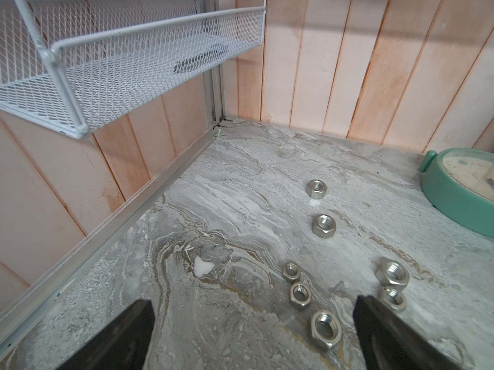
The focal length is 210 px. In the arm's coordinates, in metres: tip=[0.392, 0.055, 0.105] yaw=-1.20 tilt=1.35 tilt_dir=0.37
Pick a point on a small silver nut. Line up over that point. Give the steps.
Small silver nut: pixel (392, 275)
Spot straight below the gripper: (251, 365)
Gap right in the picture ≈ 0.133 m
Gap up in the picture ≈ 0.063 m
Picture right, in the arm's axes = (cos(yaw), sin(yaw)) = (cos(-1.20), sin(-1.20)) = (0.362, -0.932)
Picture up, in the arm's axes = (-sin(yaw), cos(yaw)) = (0.932, 0.362)
Move = gap right · picture right + gap up · picture up = 0.133 · (0.362, -0.932) + 0.063 · (0.932, 0.362) = (0.107, -0.101) m
New position = tip + move = (0.392, 0.055) + (0.107, -0.101) = (0.499, -0.046) m
Distance to move = √(0.107² + (-0.101)²) = 0.147 m
Already lined up (within 0.02 m)? 0.147 ≥ 0.02, so no
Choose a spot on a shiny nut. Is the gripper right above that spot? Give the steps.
Shiny nut: pixel (299, 289)
Spot straight below the gripper: (251, 365)
Gap right in the picture ≈ 0.042 m
Gap up in the picture ≈ 0.051 m
Picture right, in the arm's axes = (cos(yaw), sin(yaw)) = (cos(-1.20), sin(-1.20)) = (0.362, -0.932)
Picture up, in the arm's axes = (-sin(yaw), cos(yaw)) = (0.932, 0.362)
Move = gap right · picture right + gap up · picture up = 0.042 · (0.362, -0.932) + 0.051 · (0.932, 0.362) = (0.063, -0.021) m
New position = tip + move = (0.392, 0.055) + (0.063, -0.021) = (0.455, 0.034) m
Distance to move = √(0.063² + (-0.021)²) = 0.066 m
Lined up (within 0.02 m)? 0.066 ≥ 0.02, so no
